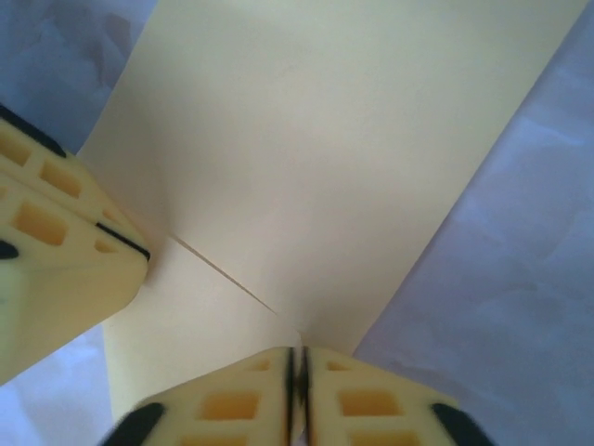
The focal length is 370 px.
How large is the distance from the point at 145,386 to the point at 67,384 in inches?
1.07

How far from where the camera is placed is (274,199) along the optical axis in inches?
3.84

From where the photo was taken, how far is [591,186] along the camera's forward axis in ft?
0.271

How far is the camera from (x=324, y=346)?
0.315ft

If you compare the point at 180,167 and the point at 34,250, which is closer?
the point at 34,250

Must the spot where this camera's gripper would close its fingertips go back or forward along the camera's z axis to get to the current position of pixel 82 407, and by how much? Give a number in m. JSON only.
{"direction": "forward", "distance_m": 0.018}

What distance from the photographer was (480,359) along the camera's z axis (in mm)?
88

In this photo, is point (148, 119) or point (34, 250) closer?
point (34, 250)

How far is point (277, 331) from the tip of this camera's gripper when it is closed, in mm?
11

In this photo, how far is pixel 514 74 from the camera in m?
0.085

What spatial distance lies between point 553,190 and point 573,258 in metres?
0.016

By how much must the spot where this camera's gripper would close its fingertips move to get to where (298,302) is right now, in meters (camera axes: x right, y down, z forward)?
(0.000, -0.015, 0.004)

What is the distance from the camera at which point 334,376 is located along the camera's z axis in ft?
0.242

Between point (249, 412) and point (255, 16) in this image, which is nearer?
point (249, 412)

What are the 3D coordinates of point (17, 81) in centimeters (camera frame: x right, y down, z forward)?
(-8.8, -4.6, 11.3)

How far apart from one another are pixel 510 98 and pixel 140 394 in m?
0.127

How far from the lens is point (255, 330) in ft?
0.326

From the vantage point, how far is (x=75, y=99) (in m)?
0.109

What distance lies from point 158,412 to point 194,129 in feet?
0.233

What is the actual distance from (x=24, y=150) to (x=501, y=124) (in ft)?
0.378

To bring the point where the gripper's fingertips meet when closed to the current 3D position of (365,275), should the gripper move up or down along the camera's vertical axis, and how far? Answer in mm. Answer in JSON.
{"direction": "up", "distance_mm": 23}

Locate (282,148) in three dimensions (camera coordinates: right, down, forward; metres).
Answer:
(-0.004, -0.021, 0.097)

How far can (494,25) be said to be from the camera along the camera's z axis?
3.38 inches

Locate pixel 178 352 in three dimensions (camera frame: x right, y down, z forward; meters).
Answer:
(-0.034, 0.036, 0.104)

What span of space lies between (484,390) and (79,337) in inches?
4.53
